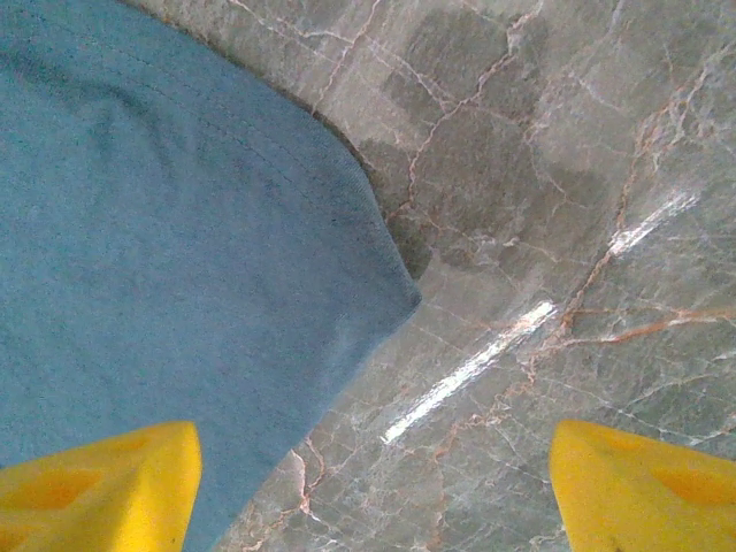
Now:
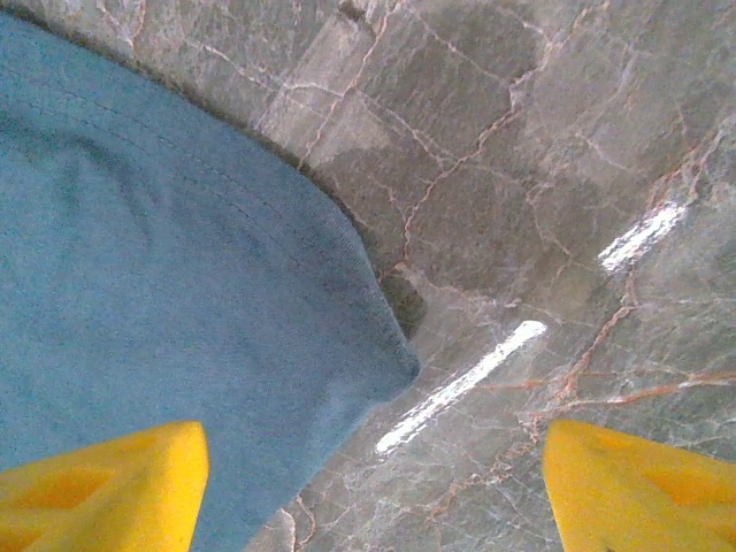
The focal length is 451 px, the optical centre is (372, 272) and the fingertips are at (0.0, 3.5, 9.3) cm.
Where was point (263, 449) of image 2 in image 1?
[275, 391]
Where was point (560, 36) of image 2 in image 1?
out of view
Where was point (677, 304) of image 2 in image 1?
[667, 241]
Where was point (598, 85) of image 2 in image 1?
[590, 28]
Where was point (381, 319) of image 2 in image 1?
[385, 252]
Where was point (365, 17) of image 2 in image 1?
out of view
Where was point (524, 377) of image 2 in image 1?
[522, 316]
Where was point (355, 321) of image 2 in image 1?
[362, 254]
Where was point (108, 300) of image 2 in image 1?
[136, 244]
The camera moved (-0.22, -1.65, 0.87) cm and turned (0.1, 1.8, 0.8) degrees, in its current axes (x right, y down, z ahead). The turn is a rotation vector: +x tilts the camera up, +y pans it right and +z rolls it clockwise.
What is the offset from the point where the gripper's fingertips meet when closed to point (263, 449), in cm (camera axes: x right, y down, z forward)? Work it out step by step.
Match in image 1: (275, 391)
Lens distortion: small
Without the rotation = (275, 391) rotated by (-0.1, -1.8, -0.8) degrees = (262, 394)
Disparity in y = 394 - 449 = -55 px
Pixels from centre = 394 - 272 = 122 px
Depth = (focal length × move down - pixels from centre × move ahead) / disparity = (451 × (-1.65) - 122 × 0.87) / (-55) = (-744.15 - 106.14) / (-55) = -850.29 / (-55) = 15.5 cm
Right of the camera = (x - centre x) × depth / focal length = (263 - 372) × 15.5 / 451 = -3.7 cm
Down from the camera = (y - centre y) × depth / focal length = (449 - 272) × 15.5 / 451 = 6.1 cm
From the fingertips = (right, down, depth) - fingertips = (-3.7, 6.1, 15.5) - (0.0, 3.5, 9.3) = (-3.7, 2.6, 6.2) cm
Would closing now pinch that exact spot? no
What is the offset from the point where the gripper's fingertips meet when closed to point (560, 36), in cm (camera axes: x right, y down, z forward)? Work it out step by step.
Match in image 1: out of view, so can't triangulate
Depth by eye ≈ 9.1 cm
Right of the camera = (x - centre x) × depth / focal length = (560 - 372) × 9.1 / 451 = 3.8 cm
Down from the camera = (y - centre y) × depth / focal length = (36 - 272) × 9.1 / 451 = -4.8 cm
From the fingertips = (right, down, depth) - fingertips = (3.8, -4.8, 9.1) - (0.0, 3.5, 9.3) = (3.8, -8.3, -0.2) cm
Would closing now pinch that exact spot? no
